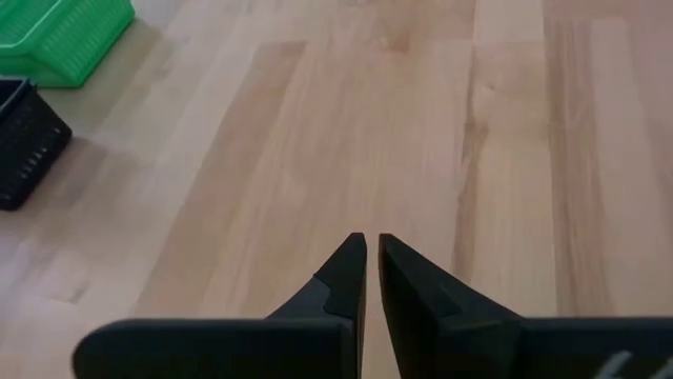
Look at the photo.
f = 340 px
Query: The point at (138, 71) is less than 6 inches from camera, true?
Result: No
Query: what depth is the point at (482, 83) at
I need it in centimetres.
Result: It's roughly 22.6 centimetres from the lens.
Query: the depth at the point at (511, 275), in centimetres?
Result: 16.5 centimetres.
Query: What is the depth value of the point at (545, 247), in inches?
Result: 6.6 inches from the camera.
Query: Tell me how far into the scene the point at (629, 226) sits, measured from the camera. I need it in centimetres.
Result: Looks like 16.2 centimetres.
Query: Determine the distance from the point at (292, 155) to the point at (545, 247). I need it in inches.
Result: Close to 6.4 inches.
